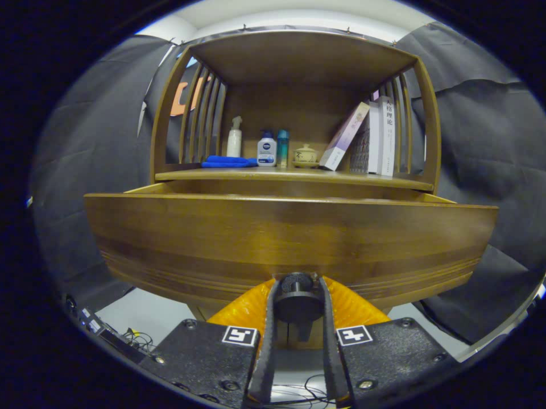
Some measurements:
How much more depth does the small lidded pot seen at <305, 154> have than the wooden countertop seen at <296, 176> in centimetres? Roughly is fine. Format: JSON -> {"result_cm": 25}
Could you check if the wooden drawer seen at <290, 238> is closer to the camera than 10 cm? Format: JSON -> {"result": false}
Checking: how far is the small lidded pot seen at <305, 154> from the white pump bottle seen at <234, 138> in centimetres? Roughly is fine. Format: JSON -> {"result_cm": 25}
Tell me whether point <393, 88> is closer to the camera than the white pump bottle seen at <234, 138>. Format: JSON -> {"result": true}
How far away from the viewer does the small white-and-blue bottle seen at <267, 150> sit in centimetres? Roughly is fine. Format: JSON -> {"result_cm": 57}
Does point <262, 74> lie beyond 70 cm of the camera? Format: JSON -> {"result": false}
